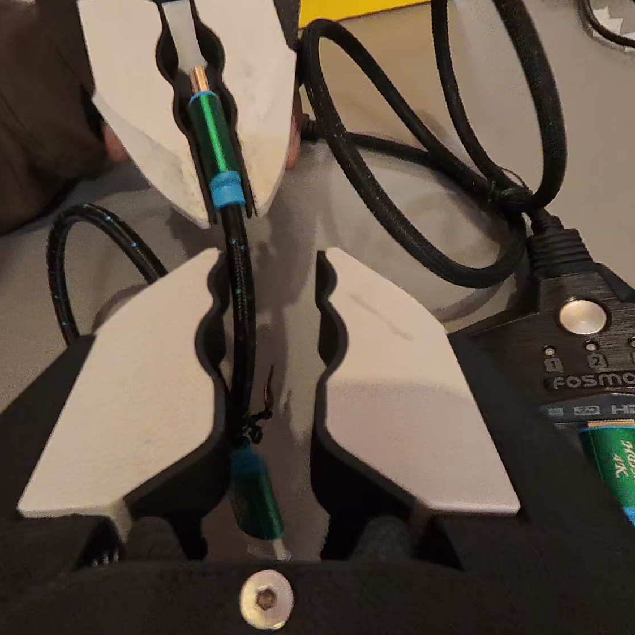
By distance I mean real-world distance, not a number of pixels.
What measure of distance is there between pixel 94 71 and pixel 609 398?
201 millimetres

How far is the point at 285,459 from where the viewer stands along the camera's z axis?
0.636 ft

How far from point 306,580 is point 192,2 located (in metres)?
0.169

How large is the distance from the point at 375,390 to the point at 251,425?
67 mm

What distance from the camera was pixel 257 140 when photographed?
0.134 m

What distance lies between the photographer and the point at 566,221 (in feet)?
0.790

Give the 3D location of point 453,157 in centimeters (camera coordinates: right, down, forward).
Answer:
(7.3, -9.1, 25.5)

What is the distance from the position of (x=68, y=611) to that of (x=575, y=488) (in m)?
0.067

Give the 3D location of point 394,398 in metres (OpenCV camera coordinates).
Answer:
(0.013, 0.014, 0.082)

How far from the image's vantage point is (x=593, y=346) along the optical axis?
173mm

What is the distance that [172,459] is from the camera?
6.9 centimetres

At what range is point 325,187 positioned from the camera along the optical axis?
0.898ft

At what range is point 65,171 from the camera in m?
0.268

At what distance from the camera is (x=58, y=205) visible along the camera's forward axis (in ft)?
0.969

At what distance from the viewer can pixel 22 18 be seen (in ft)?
0.738

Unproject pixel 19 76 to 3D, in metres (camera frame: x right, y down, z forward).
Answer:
(-0.166, -0.134, 0.228)
